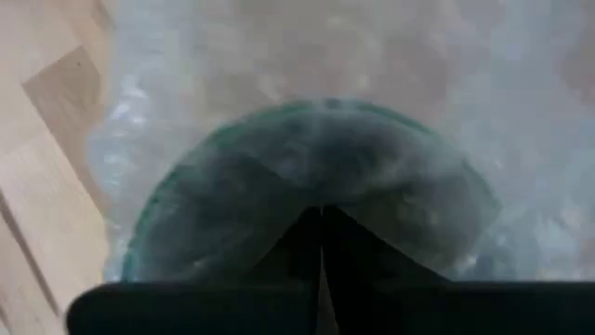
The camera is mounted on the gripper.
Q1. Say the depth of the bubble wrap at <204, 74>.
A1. About 16.8 centimeters from the camera.

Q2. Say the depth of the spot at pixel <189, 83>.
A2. About 16.9 centimeters from the camera.

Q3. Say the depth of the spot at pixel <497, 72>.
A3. About 15.8 centimeters from the camera.

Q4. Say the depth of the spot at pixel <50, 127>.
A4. About 17.5 centimeters from the camera.

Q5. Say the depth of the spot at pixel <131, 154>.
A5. About 17.1 centimeters from the camera.

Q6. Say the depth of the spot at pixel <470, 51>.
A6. About 15.8 centimeters from the camera.

